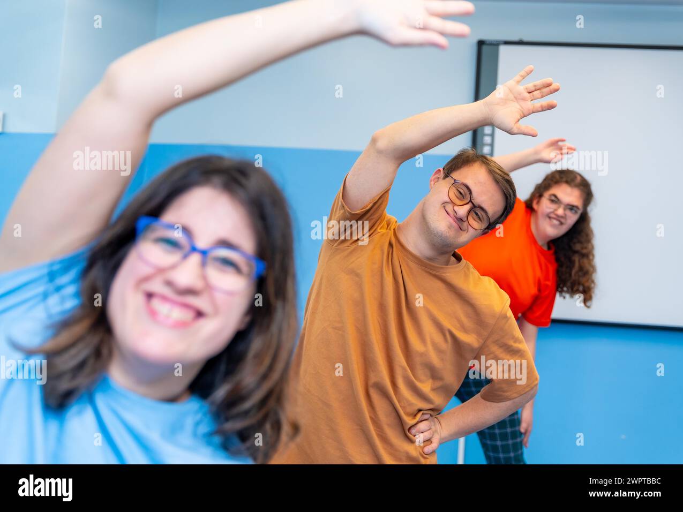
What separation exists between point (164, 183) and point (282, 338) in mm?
284

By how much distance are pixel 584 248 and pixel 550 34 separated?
100 centimetres

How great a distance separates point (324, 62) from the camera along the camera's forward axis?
272 centimetres

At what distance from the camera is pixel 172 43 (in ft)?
2.44

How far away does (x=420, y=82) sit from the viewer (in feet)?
8.72

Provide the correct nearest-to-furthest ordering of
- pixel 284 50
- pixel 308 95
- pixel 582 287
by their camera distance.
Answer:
pixel 284 50 < pixel 582 287 < pixel 308 95

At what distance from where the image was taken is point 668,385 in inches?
99.2

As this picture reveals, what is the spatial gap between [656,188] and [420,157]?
100 cm

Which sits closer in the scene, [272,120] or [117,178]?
[117,178]

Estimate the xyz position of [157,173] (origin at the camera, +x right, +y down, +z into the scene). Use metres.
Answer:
(-0.27, -0.12, 0.87)

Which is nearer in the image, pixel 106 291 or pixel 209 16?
pixel 106 291

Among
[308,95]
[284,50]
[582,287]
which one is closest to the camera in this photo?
[284,50]

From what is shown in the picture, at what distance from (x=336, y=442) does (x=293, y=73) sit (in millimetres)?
1902

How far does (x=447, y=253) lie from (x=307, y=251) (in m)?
1.36

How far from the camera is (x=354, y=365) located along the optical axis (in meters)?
1.30

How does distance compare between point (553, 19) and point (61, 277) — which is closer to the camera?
point (61, 277)

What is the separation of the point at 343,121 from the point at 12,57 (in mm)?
1348

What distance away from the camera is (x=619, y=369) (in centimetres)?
253

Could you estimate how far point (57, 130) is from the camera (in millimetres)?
2252

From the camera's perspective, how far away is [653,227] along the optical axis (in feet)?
8.19

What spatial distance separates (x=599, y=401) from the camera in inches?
99.7

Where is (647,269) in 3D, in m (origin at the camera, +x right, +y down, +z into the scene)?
(1.29, 0.06, 2.50)

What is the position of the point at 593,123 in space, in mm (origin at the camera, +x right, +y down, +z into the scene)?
(1073, -565, 2531)
